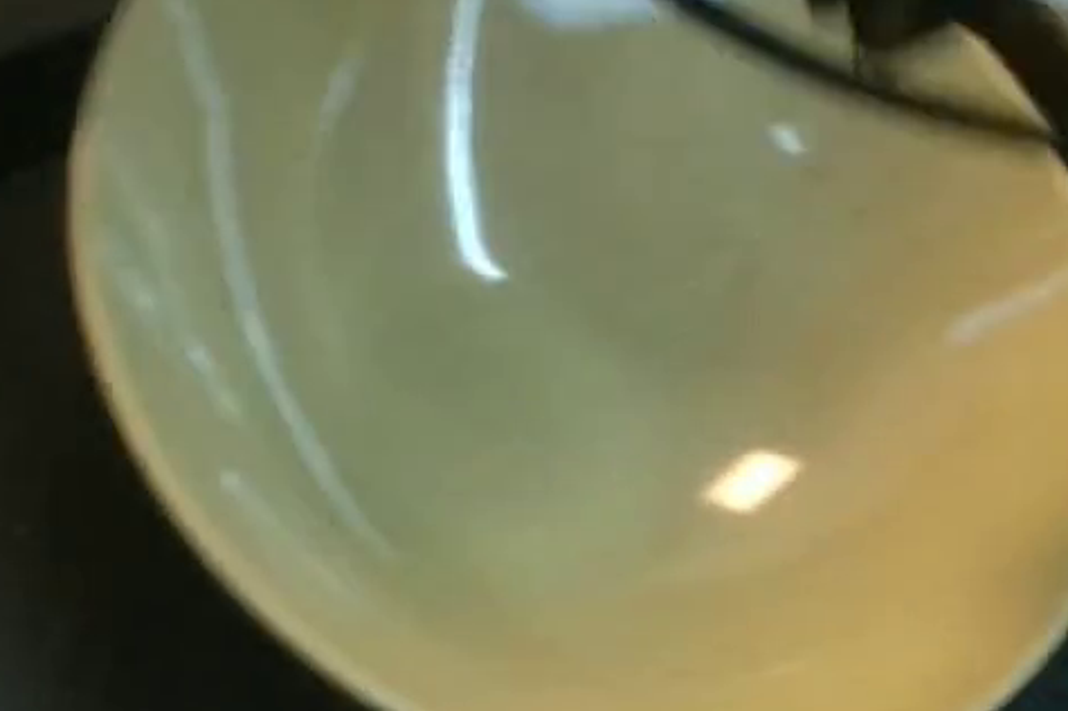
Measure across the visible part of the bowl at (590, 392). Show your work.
True span ≈ 21.1 cm
Opposite edges: (91, 72), (1067, 635)
Apparent span = √((1067 − 91)² + (635 − 72)²) = 1127 px
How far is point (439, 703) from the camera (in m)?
0.372
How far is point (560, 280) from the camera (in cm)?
46.4
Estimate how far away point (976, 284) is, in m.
0.425
